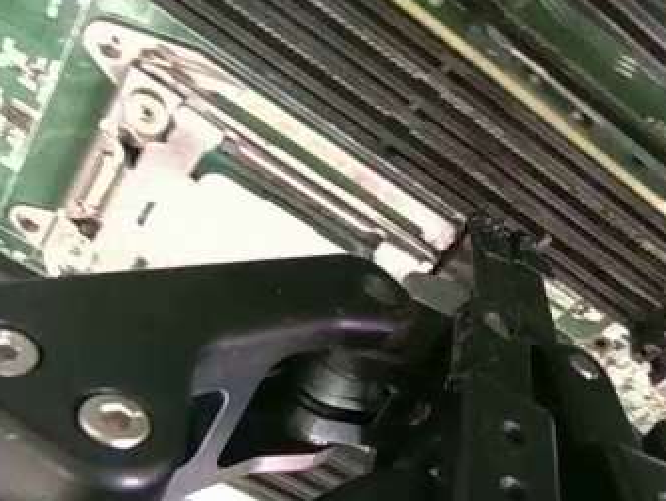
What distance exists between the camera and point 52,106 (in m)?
0.177

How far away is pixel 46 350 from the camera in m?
0.076

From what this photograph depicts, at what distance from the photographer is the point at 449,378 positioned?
3.97 inches

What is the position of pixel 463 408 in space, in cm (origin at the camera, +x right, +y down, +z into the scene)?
(1.5, 1.8, 8.8)

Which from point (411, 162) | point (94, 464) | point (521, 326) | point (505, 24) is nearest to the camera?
point (94, 464)

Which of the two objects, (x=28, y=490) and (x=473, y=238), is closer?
(x=28, y=490)

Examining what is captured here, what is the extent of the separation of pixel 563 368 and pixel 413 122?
6.2 cm

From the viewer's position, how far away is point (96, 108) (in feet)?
0.573

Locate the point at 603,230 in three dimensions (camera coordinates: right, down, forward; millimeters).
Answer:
(56, -4, 160)

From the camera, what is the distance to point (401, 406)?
11.0cm

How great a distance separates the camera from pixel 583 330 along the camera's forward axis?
0.181 meters

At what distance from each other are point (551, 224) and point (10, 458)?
0.403ft

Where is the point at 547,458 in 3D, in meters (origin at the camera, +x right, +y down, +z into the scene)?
(0.024, 0.023, 0.085)

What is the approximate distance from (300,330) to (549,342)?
46mm

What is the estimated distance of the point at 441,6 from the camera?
141 mm

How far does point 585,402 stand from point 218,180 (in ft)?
0.303

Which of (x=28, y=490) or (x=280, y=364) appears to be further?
(x=280, y=364)

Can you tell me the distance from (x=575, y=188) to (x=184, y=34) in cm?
8.2

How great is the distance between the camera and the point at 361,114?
157 millimetres

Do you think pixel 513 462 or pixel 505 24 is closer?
pixel 513 462

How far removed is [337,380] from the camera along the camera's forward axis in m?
0.107

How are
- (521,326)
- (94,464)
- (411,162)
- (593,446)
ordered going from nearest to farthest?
(94,464)
(593,446)
(521,326)
(411,162)

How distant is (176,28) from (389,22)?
42 mm
